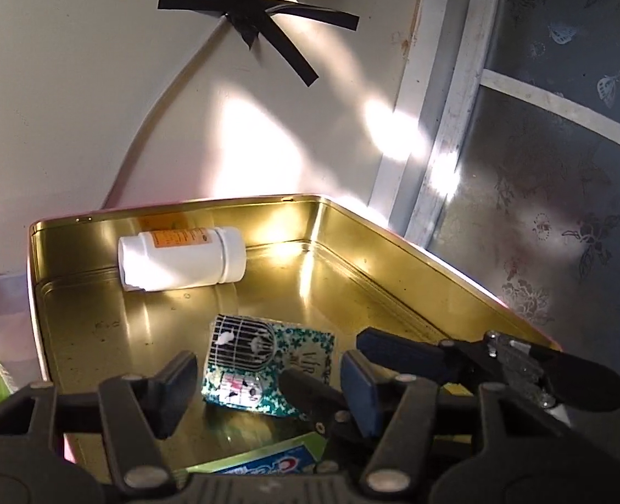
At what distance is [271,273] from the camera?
41.6 cm

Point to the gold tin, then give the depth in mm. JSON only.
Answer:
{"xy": [392, 273], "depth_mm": 395}

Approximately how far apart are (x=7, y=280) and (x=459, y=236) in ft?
1.810

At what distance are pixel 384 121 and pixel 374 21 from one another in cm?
14.1

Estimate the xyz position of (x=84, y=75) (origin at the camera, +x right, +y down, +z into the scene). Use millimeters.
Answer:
(-185, -152, 284)

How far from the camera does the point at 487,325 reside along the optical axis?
1.033ft

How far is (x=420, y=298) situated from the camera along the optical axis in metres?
0.371

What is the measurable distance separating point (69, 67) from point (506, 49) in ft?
1.638

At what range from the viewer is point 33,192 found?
302mm

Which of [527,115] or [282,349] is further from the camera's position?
[527,115]

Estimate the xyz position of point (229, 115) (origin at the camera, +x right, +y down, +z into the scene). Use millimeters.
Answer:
(-79, -139, 395)

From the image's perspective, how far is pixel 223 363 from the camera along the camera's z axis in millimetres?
226

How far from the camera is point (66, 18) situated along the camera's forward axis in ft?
0.816

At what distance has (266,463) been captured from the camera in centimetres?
16.8

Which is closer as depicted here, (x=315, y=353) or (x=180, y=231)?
(x=315, y=353)

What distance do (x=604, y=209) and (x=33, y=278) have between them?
0.552 metres

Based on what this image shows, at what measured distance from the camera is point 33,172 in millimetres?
293

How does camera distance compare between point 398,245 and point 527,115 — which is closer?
point 398,245
